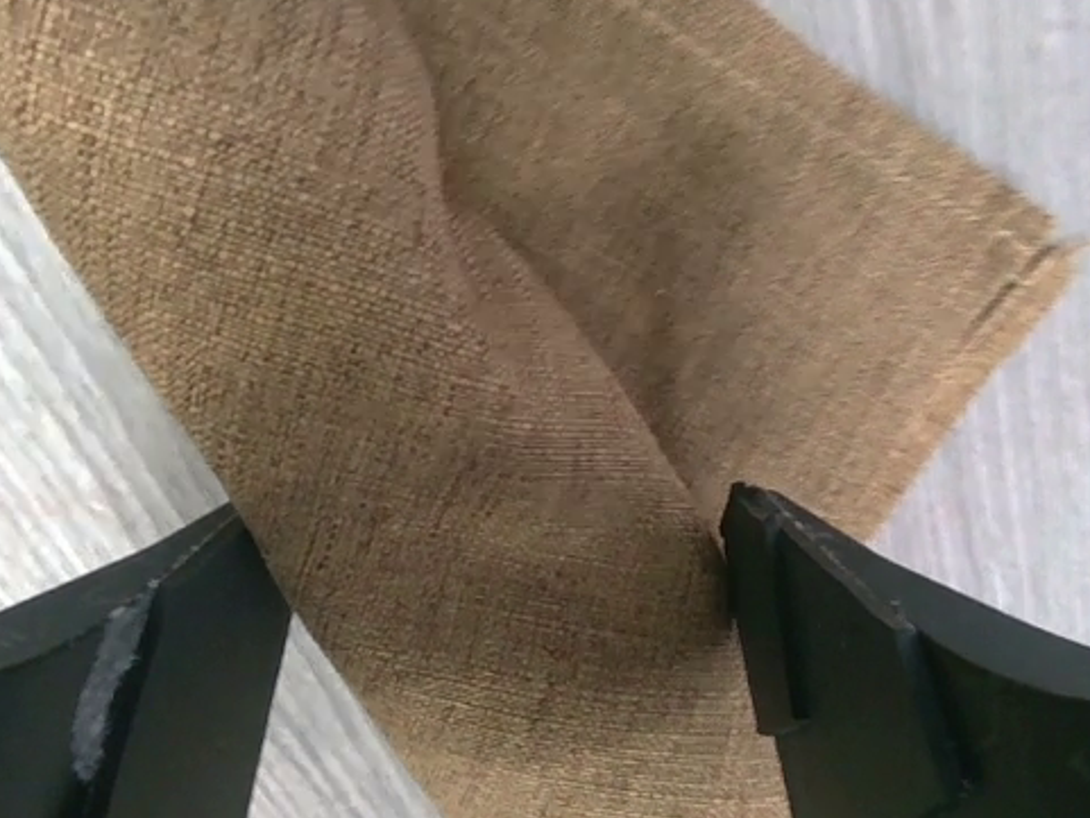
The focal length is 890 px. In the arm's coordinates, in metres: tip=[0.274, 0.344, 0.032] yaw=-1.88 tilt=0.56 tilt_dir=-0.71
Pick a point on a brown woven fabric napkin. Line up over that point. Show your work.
Brown woven fabric napkin: at (492, 241)
Where the gripper would land: (517, 507)
Gap right in the picture ≈ -0.003 m
Gap up in the picture ≈ 0.044 m
Picture right, in the arm's axes = (cos(yaw), sin(yaw)) = (cos(-1.88), sin(-1.88)) = (-0.304, -0.953)
Picture up, in the arm's axes = (-sin(yaw), cos(yaw)) = (0.953, -0.304)
Move = gap right × picture right + gap up × picture up = -0.003 × (-0.304, -0.953) + 0.044 × (0.953, -0.304) = (0.043, -0.011) m
Goal = tip + move = (0.274, 0.344) + (0.043, -0.011) = (0.317, 0.333) m
Length of the move = √(0.043² + (-0.011)²) = 0.044 m
Lined up to begin with (within 0.02 m)? 0.044 ≥ 0.02, so no
